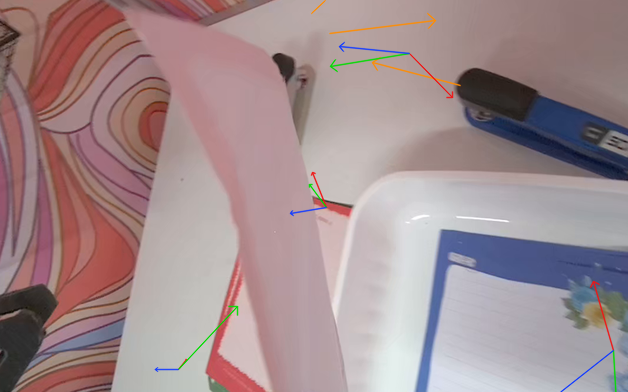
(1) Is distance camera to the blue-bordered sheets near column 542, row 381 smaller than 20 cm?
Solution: No
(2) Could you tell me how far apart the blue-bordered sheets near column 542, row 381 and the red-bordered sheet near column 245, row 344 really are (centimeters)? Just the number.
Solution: 33.9
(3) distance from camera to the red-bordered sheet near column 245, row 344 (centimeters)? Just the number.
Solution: 51.4
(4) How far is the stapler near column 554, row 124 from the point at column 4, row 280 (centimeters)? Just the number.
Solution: 74.8
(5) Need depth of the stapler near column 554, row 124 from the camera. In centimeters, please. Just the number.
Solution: 31.7
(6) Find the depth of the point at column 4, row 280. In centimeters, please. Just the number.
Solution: 60.4
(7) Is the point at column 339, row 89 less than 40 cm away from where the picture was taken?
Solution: No
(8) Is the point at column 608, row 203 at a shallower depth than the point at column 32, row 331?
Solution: No
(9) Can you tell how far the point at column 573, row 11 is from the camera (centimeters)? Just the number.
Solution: 36.6
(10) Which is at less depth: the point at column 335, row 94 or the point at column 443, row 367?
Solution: point at column 443, row 367
